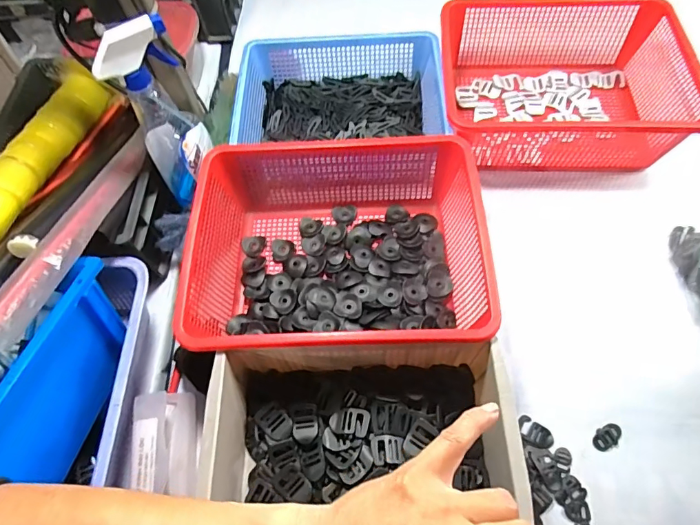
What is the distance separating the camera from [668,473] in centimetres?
48.7

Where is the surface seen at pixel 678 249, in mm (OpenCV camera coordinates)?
(438, -18, 602)

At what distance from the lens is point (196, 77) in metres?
0.849

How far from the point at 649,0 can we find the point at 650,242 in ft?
1.277

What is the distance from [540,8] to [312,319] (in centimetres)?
63.7

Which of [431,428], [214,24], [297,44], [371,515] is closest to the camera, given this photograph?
[371,515]

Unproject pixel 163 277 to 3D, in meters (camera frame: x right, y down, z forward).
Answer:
(-0.264, 0.021, 0.641)

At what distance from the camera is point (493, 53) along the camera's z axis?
78.9cm

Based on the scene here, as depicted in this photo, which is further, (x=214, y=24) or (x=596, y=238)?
(x=214, y=24)

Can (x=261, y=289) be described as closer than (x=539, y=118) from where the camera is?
Yes

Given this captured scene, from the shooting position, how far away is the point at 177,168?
66.0 cm

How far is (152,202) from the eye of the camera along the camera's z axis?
1.961ft

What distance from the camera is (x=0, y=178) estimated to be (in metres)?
0.541

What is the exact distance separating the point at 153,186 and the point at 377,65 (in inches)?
16.27

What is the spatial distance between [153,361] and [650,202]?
0.717 meters

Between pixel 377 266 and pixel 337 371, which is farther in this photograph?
pixel 377 266

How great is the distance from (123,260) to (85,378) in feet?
0.474

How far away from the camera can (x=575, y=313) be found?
0.595 meters

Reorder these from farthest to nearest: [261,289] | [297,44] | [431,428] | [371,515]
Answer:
[297,44] > [261,289] > [431,428] > [371,515]

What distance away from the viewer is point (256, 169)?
628 mm

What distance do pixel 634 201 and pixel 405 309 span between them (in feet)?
1.229

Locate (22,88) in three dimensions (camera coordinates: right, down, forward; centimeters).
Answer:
(-50.3, -26.7, 69.5)

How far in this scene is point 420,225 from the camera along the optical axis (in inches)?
25.23
